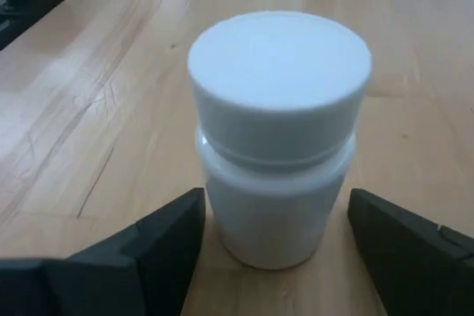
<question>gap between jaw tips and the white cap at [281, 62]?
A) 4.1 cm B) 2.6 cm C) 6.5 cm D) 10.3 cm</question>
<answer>C</answer>
